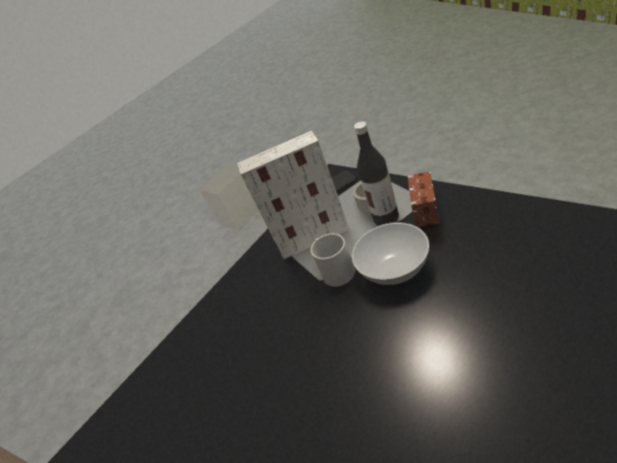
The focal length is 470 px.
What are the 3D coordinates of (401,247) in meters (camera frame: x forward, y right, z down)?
(1.192, 0.239, 0.040)

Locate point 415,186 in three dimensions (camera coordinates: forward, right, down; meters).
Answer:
(1.246, 0.287, -0.121)

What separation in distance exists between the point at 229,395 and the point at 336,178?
761 millimetres

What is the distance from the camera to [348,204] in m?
1.416

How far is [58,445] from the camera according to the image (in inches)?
85.22

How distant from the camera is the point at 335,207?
1271 millimetres

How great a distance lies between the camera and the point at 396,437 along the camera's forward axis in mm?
859

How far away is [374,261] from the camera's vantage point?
1.190 metres

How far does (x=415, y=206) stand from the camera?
1.198 m

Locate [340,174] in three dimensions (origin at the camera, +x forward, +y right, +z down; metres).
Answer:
(1.534, 0.107, -0.189)

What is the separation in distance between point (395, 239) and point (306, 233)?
0.250 m

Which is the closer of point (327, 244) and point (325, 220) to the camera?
point (327, 244)

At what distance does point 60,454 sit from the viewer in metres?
1.083

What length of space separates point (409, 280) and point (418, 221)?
187mm

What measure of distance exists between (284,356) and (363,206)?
0.498 m

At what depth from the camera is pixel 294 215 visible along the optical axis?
4.096 ft

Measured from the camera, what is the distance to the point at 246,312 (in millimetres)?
1222

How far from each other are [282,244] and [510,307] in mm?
604

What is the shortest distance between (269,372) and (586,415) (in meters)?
0.629
